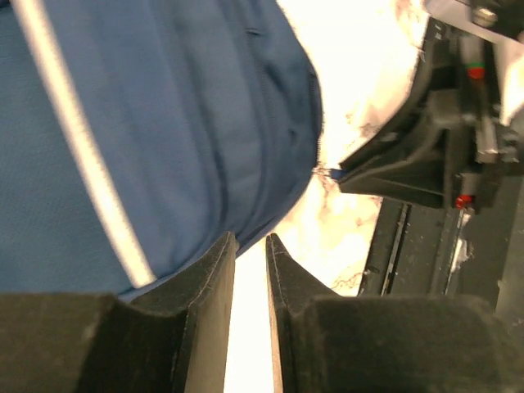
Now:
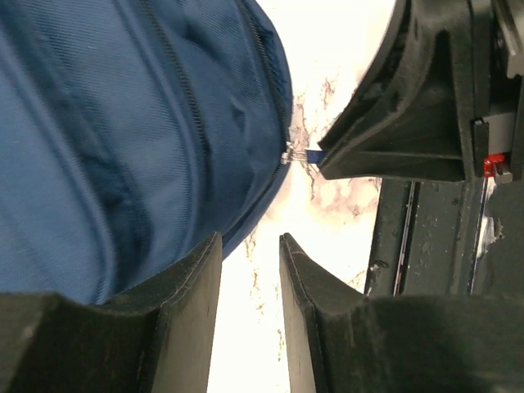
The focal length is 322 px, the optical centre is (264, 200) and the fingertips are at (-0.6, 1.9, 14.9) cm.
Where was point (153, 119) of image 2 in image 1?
[247, 129]
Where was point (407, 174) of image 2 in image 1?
[402, 198]
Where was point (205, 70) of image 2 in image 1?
[277, 99]
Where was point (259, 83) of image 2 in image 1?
[306, 112]
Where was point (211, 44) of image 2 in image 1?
[281, 81]
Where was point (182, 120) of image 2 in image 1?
[266, 132]
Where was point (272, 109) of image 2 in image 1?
[310, 132]
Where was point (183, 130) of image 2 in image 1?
[266, 139]
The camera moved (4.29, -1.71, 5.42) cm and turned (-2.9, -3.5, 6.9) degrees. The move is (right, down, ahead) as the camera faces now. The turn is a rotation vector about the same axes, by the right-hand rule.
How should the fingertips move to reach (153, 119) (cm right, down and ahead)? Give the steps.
In image 1: (247, 129)
Lens distortion: small
Corrected for the turn = (247, 129) rotated by (2.9, 3.5, -6.9) degrees = (257, 113)
Shift in x = 257 − 153 = 104 px
Pixels from centre = 257 − 264 = -7 px
Depth = (focal length × move right − pixels from centre × move ahead) ÷ shift = (322 × 4.29 − (-7) × 5.42) ÷ 104 = (1381.38 − (-37.94)) ÷ 104 = 1419.32 ÷ 104 = 13.6 cm
Right of the camera = (x − centre x) × depth ÷ focal length = (153 − 264) × 13.6 ÷ 322 = -4.7 cm
Down from the camera = (y − centre y) × depth ÷ focal length = (119 − 200) × 13.6 ÷ 322 = -3.4 cm
Offset = (right, down, depth) − fingertips = (-4.7, -3.4, 13.6) − (-0.6, 1.9, 14.9) = (-4.1, -5.3, -1.3) cm
Is that point where the fingertips would close? no
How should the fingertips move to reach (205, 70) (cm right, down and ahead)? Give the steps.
In image 1: (277, 99)
Lens distortion: small
Corrected for the turn = (277, 99) rotated by (2.9, 3.5, -6.9) degrees = (284, 78)
Shift in x = 284 − 205 = 79 px
Pixels from centre = 284 − 264 = 20 px
Depth = (focal length × move right − pixels from centre × move ahead) ÷ shift = (322 × 4.29 − 20 × 5.42) ÷ 79 = (1381.38 − 108.4) ÷ 79 = 1272.98 ÷ 79 = 16.1 cm
Right of the camera = (x − centre x) × depth ÷ focal length = (205 − 264) × 16.1 ÷ 322 = -3.0 cm
Down from the camera = (y − centre y) × depth ÷ focal length = (70 − 200) × 16.1 ÷ 322 = -6.5 cm
Offset = (right, down, depth) − fingertips = (-3.0, -6.5, 16.1) − (-0.6, 1.9, 14.9) = (-2.4, -8.4, 1.2) cm
Is that point where the fingertips would close? no
